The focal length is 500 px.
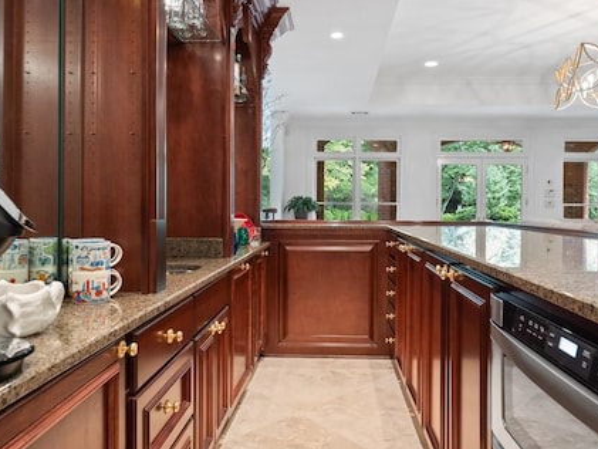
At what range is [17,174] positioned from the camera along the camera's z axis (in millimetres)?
1391

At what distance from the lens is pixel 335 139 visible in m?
8.88

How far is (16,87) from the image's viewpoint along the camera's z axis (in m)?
1.36

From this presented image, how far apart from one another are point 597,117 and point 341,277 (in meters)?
7.02

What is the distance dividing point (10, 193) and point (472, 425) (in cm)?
138

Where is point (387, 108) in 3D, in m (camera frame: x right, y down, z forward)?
(1.36, -1.78, 7.64)

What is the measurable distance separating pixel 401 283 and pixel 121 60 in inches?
73.1

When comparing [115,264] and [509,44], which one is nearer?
[115,264]

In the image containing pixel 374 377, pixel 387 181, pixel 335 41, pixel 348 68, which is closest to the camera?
pixel 374 377

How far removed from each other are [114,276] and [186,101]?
125 centimetres

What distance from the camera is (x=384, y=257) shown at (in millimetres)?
3346

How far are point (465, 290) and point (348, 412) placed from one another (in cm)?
143

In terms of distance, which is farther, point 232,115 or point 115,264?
point 232,115

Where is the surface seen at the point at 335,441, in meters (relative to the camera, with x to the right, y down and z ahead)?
(0.17, 0.97, 2.28)

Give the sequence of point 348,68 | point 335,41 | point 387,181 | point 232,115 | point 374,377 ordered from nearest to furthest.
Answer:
point 232,115 < point 374,377 < point 335,41 < point 348,68 < point 387,181

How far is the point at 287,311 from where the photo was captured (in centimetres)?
344

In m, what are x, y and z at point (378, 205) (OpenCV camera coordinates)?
(1.42, -0.34, 8.86)

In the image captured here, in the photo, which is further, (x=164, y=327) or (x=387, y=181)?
(x=387, y=181)

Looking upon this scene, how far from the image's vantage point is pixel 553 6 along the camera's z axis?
14.4 ft

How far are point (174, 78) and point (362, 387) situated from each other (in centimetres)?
197

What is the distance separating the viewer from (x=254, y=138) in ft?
11.0

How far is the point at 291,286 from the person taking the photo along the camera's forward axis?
341 centimetres

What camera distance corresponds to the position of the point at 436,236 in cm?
221
